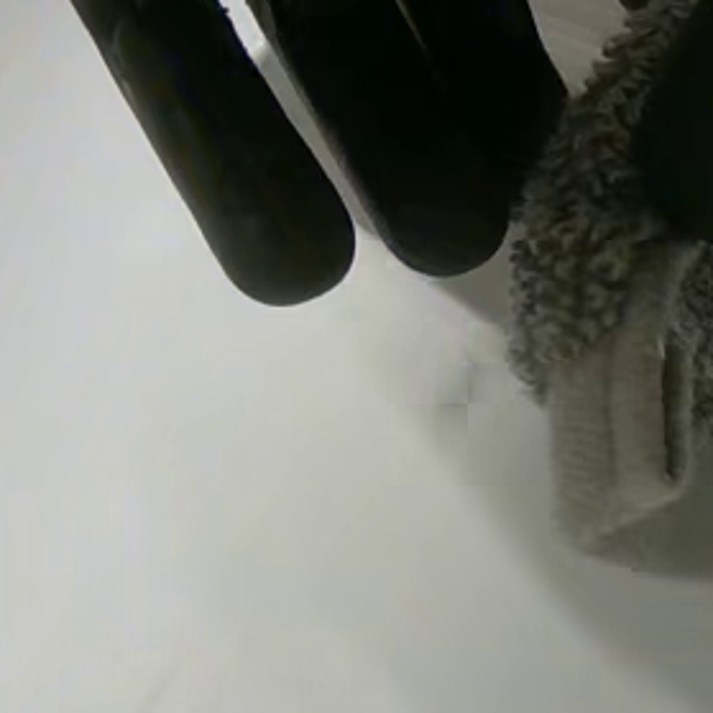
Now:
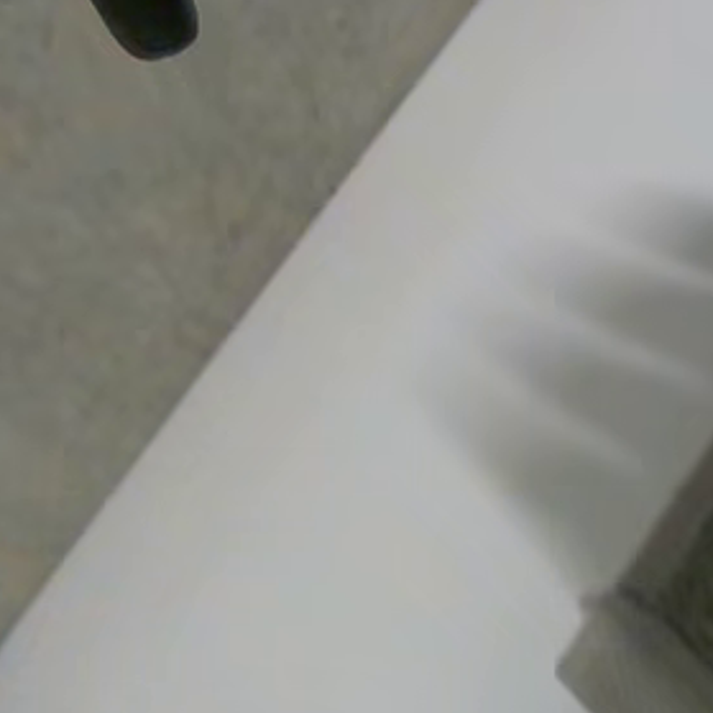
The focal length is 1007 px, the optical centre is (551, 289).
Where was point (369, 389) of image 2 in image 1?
[64, 24]
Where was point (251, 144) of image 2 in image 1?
out of view
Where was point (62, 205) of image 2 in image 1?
out of view
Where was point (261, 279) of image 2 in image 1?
out of view
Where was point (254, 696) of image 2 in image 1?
out of view
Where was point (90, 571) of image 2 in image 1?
out of view
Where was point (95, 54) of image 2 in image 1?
out of view
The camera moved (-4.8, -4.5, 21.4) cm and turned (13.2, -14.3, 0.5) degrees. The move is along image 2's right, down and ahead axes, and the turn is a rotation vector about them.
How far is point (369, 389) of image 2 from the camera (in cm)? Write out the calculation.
Match in image 1: (64, 24)
Lens distortion: small
Corrected for the turn = (64, 24) rotated by (-13.2, 14.3, -0.5) degrees = (355, 277)
Disparity in y = 277 - 389 = -112 px
Pixels from centre = 277 - 289 = -12 px
Depth = (focal length * move down - pixels from centre * move ahead) / disparity = (1007 * (-4.5) - (-12) * 21.4) / (-112) = (-4531.5 - (-256.8)) / (-112) = -4274.7 / (-112) = 38.2 cm
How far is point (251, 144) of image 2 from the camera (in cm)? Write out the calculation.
Match in image 1: out of view, so can't triangulate
Depth: about 51.0 cm
